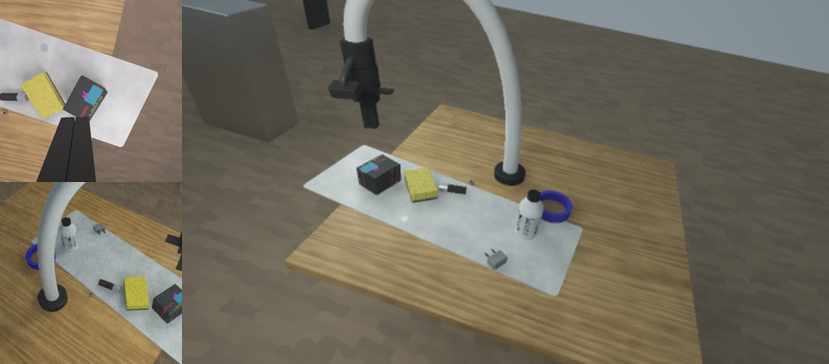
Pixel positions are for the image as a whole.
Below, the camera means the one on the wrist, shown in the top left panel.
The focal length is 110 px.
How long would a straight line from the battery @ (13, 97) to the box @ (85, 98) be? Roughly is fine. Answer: Around 19 cm.
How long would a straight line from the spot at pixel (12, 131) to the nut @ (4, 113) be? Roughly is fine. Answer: Around 6 cm.
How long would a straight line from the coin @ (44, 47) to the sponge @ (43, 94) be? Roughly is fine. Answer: Around 12 cm.
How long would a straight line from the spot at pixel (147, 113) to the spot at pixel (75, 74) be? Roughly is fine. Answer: Around 90 cm.
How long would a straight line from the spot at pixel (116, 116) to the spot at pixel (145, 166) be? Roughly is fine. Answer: Around 112 cm.
